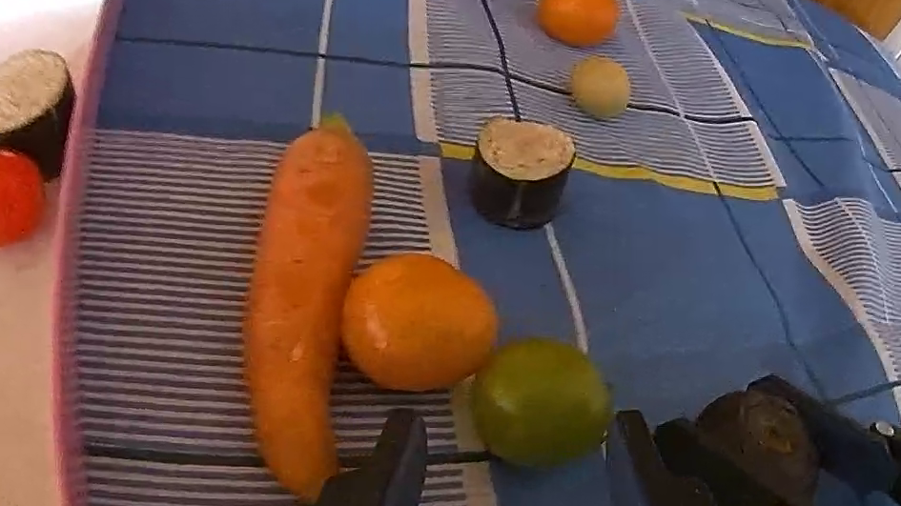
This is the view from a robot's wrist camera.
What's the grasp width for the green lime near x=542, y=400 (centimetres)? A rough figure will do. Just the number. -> 3
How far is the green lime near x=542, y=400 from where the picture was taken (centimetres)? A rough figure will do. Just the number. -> 13
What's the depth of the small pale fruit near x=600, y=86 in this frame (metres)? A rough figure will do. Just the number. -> 0.24
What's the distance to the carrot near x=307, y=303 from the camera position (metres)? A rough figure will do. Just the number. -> 0.13
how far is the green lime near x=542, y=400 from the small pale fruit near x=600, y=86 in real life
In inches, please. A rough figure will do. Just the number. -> 6
